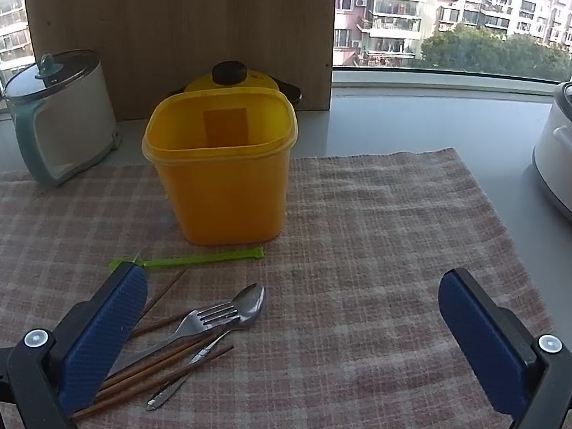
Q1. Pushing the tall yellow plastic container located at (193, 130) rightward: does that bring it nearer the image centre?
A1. yes

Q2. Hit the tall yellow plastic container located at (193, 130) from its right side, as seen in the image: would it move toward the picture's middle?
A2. no

